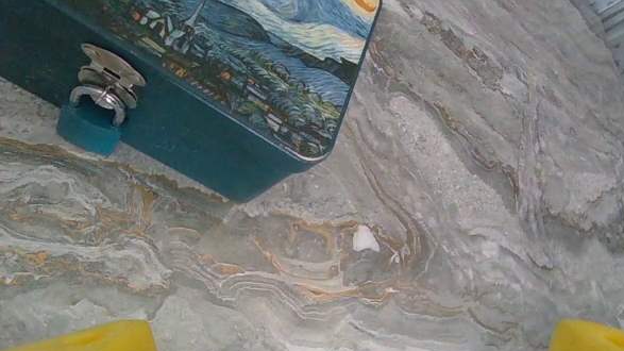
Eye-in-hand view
1. Which direction, left or right as seen in the image, should the small white fleck at <365, 239> be nudged to get it closer to the small padlock at <89, 120>?
left
2. In a frame centered on the small white fleck at <365, 239> with image x pointing right, is the x coordinate of the small padlock at <89, 120> positive or negative?
negative
3. If the small padlock at <89, 120> and the small white fleck at <365, 239> were slid sideways until both sat on one line of sight from the camera, which would be hidden behind the other, the small white fleck at <365, 239> or the small padlock at <89, 120>?
the small white fleck
4. If this scene were split into depth-ordered layers for compositing, would the layer for the small padlock at <89, 120> sit below the layer for the small white fleck at <365, 239>?
no
